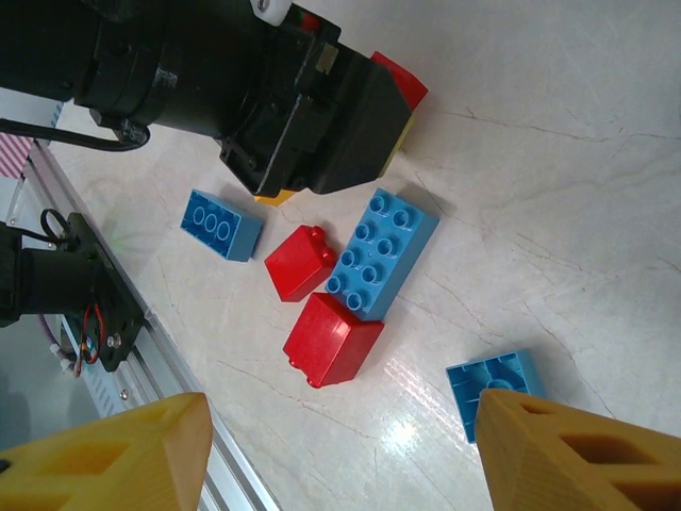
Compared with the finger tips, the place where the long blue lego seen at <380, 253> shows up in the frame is higher.
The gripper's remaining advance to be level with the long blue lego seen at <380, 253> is 120 mm.
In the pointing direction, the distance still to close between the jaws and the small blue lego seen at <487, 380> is 72 mm.
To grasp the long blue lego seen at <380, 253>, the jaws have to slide right.
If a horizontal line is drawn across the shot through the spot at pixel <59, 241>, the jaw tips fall below it.
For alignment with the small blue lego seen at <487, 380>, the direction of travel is right.
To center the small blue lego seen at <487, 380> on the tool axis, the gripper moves 65 mm to the right and 57 mm down.
